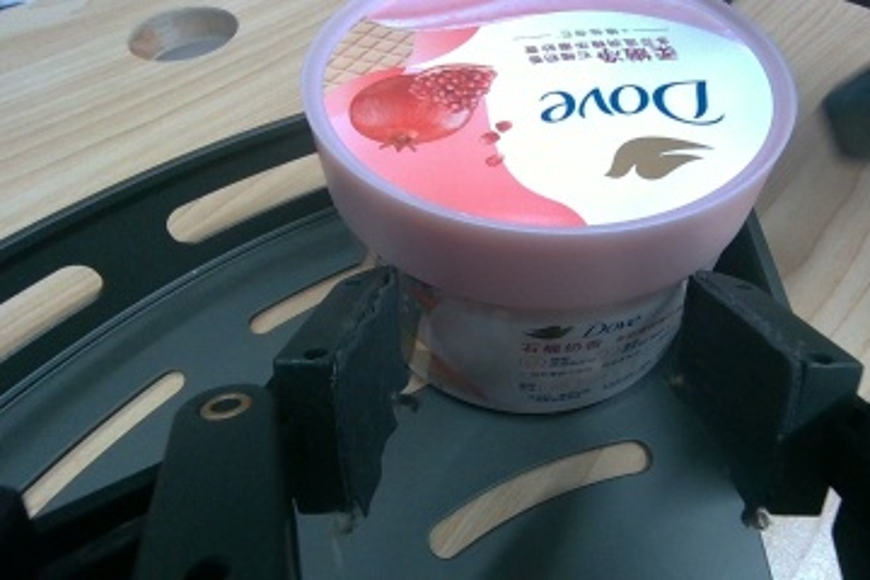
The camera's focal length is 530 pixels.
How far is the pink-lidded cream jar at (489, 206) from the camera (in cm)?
9.4
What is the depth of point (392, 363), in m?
0.089
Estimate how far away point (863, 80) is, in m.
0.093
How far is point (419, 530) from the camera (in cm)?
12.1
